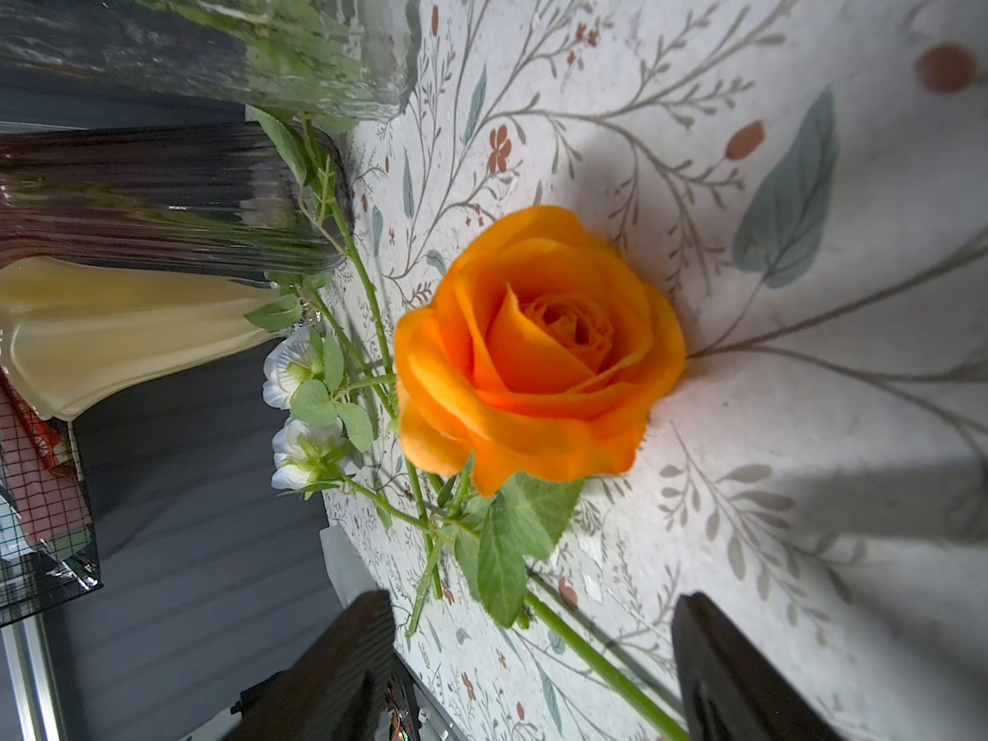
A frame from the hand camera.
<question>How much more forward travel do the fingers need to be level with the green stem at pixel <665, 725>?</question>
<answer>0.014 metres</answer>
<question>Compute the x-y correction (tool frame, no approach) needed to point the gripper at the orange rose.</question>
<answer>left 0.000 metres / up 0.047 metres</answer>
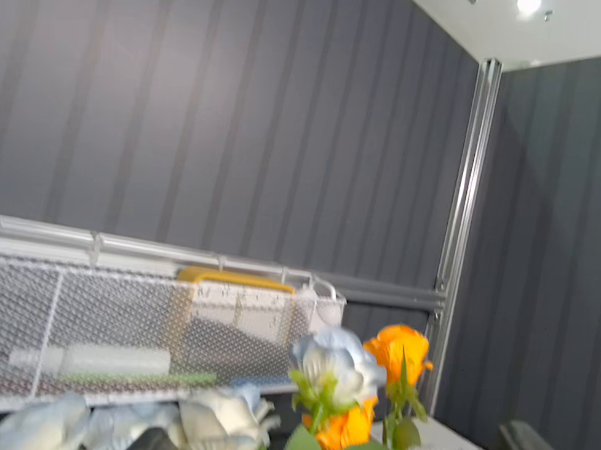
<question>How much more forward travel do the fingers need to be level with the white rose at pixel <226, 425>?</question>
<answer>0.128 metres</answer>
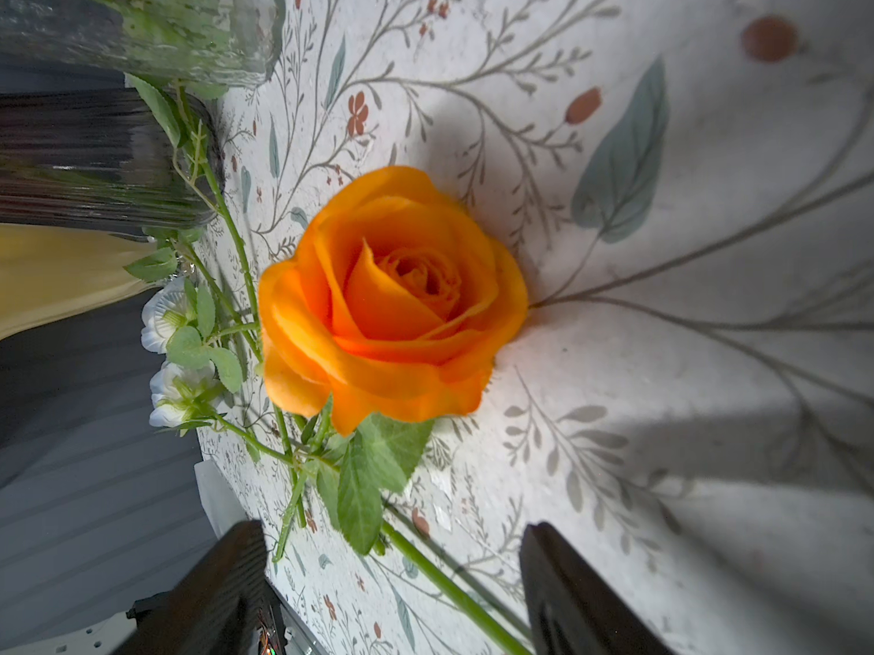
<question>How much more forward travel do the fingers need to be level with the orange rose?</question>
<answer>0.024 metres</answer>
